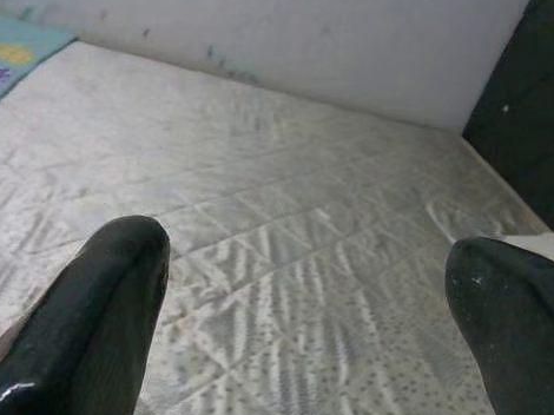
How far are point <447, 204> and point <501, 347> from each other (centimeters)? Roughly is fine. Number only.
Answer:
106
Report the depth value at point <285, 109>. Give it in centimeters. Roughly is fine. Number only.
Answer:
131
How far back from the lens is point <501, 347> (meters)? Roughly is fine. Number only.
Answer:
0.08
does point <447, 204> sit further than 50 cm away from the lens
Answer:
Yes
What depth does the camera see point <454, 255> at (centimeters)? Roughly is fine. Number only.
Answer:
10
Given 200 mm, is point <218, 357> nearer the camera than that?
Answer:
No
